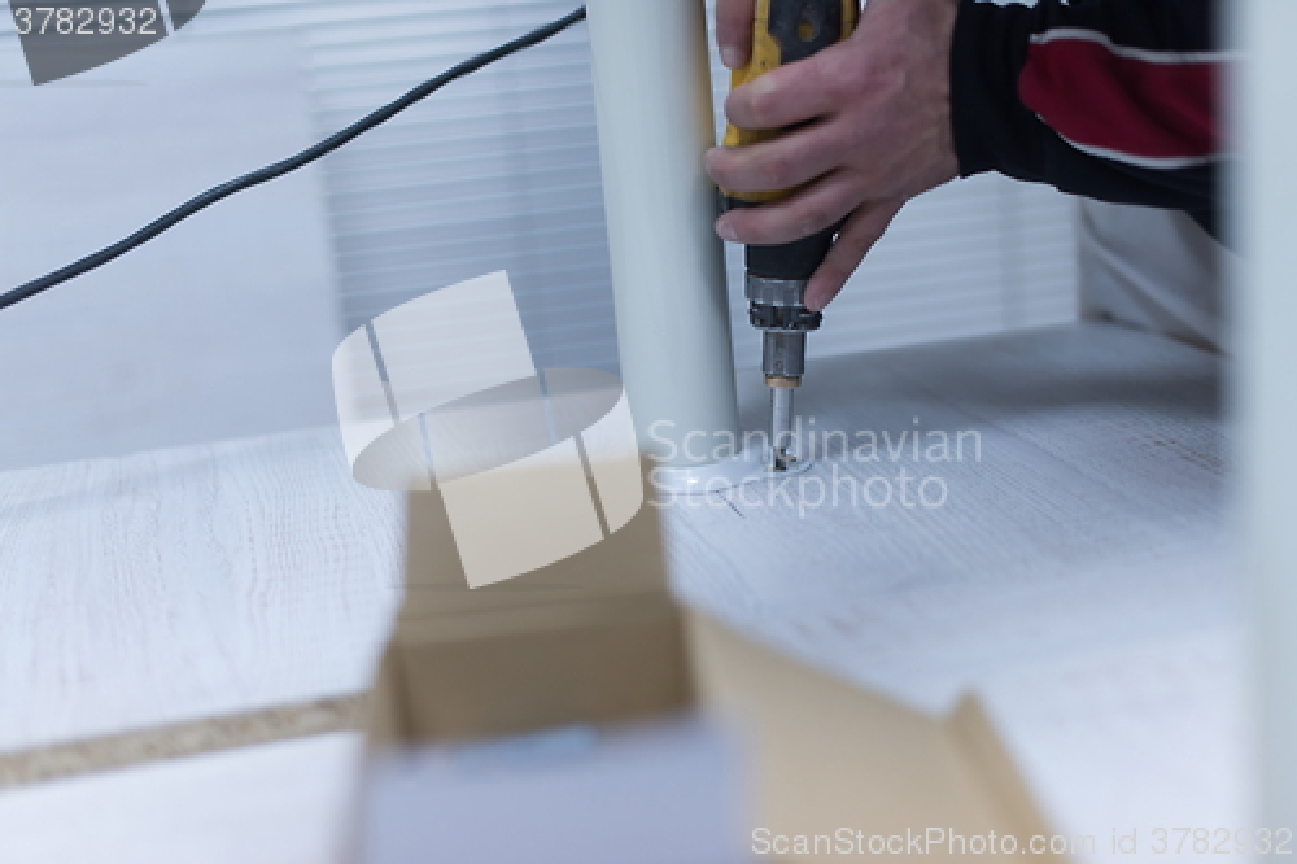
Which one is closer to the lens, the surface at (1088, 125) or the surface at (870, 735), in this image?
The surface at (870, 735).
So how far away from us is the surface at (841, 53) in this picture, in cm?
74.3 cm.
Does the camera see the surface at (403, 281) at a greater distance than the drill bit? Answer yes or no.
Yes.
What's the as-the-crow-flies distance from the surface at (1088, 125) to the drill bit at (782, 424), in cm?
21.5 cm.
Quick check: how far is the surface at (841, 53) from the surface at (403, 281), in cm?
49.3 cm.
